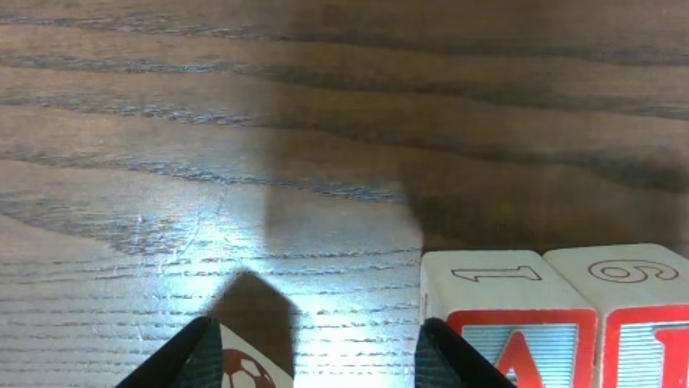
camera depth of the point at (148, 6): 0.105m.
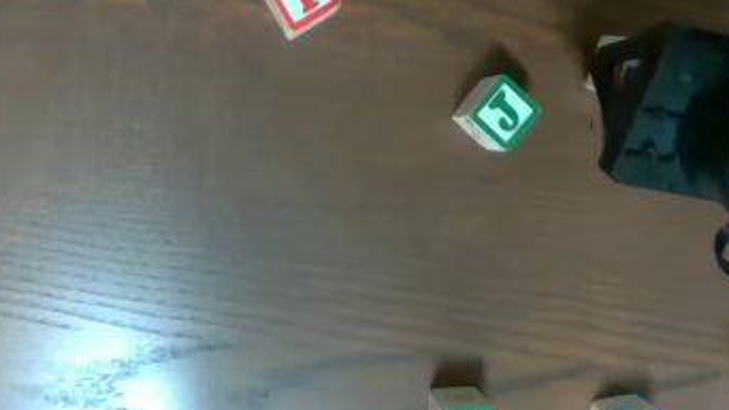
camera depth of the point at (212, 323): 0.390m.
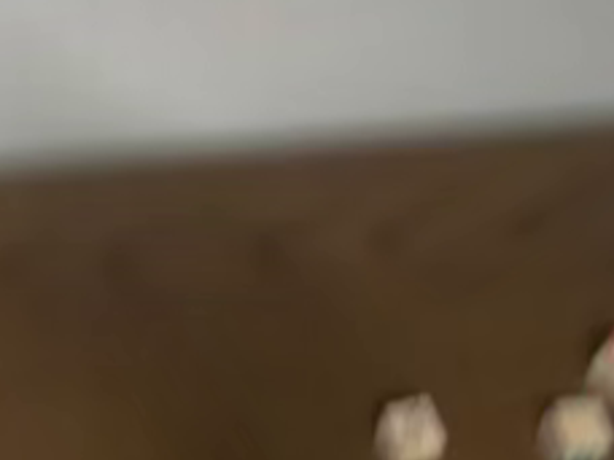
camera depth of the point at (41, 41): 0.634m.
